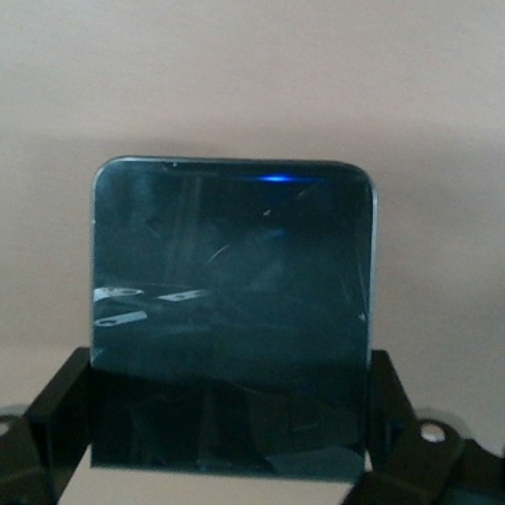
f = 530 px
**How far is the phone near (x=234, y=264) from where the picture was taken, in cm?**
It's about 14.7 cm away.

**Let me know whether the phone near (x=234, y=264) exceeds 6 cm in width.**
yes

